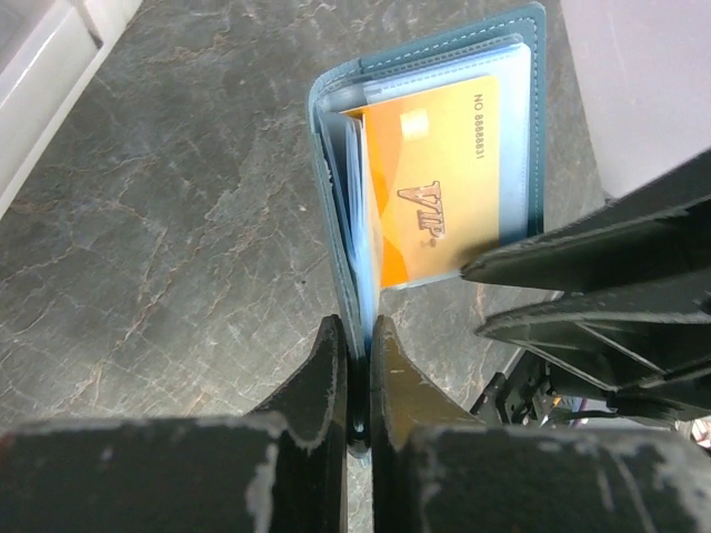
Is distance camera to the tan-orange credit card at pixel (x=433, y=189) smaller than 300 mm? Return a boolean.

true

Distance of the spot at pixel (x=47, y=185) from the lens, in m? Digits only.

0.195

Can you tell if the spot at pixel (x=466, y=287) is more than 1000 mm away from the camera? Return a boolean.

false

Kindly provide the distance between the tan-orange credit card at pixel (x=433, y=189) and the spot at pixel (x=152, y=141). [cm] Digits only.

13.4

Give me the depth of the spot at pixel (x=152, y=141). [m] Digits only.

0.224

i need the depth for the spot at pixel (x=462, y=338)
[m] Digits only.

0.398

